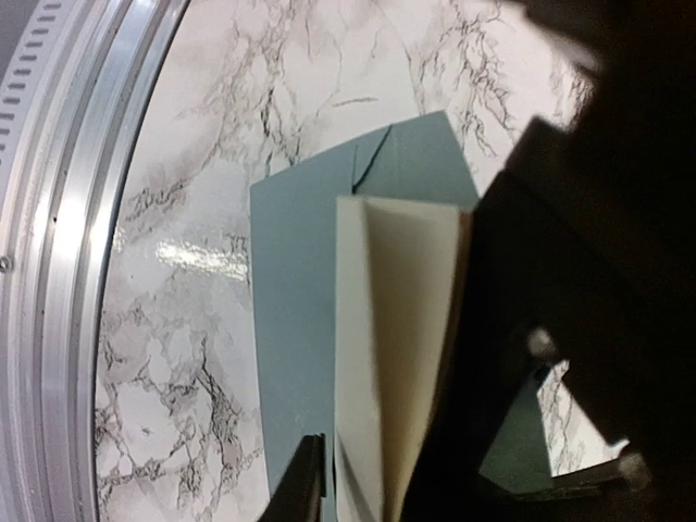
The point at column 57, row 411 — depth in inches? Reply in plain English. The camera is separated from the point at column 57, row 411 by 7.3 inches.
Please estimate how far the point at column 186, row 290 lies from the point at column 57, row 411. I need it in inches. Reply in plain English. In the real scene, the point at column 186, row 290 and the point at column 57, row 411 are separated by 5.1 inches, point to point.
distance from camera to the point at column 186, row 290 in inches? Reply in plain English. From the viewpoint of this photo, the point at column 186, row 290 is 7.8 inches away.
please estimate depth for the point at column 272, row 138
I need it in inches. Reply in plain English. The distance from the camera to the point at column 272, row 138 comes out to 8.1 inches.
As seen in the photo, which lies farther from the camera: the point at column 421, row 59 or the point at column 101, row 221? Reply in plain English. Depth comparison of the point at column 421, row 59 and the point at column 101, row 221: the farther is the point at column 421, row 59.
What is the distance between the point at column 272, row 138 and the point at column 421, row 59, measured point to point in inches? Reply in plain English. The direct distance between the point at column 272, row 138 and the point at column 421, row 59 works out to 4.5 inches.
